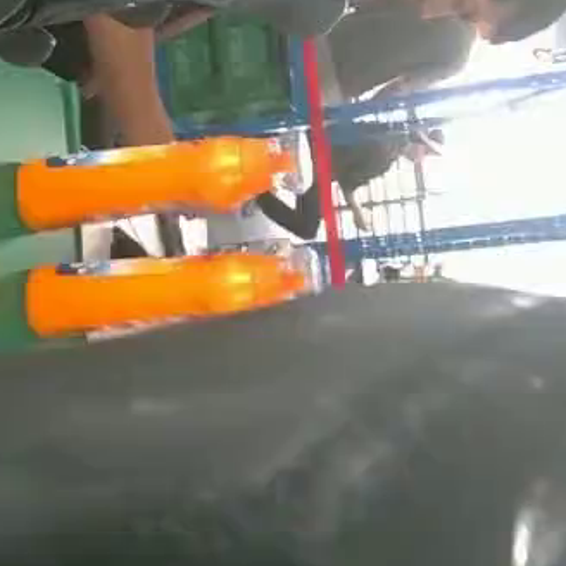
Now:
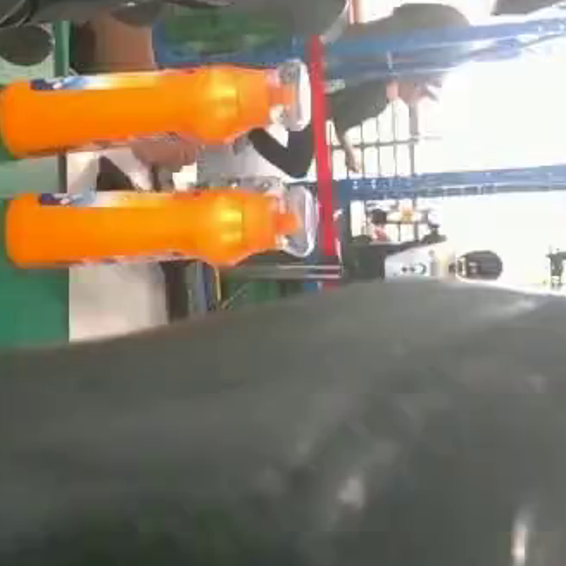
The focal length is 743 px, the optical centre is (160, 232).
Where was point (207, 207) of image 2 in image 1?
[218, 271]
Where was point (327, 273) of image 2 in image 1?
hidden
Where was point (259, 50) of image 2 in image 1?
[262, 117]
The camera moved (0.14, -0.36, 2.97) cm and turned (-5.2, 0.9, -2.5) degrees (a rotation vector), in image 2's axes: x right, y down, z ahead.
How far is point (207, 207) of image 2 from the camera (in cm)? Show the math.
Same point in image 1: (218, 271)
Lens distortion: small
With the camera's turn undone = (218, 271) rotated by (5.2, -0.9, 2.5) degrees = (206, 206)
Shift in x = 206 − 207 = -1 px, too small to triangulate
Depth by eye ≈ 67.4 cm
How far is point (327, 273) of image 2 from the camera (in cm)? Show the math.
Same point in image 1: hidden, so can't triangulate
Depth by eye ≈ 223.9 cm
